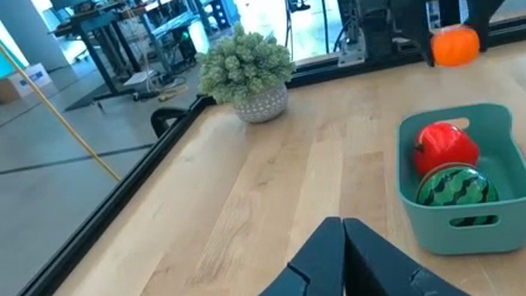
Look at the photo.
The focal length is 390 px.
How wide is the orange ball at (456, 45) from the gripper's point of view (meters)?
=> 0.05m
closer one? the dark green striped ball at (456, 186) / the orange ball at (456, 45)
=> the dark green striped ball
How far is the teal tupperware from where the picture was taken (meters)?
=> 0.29m
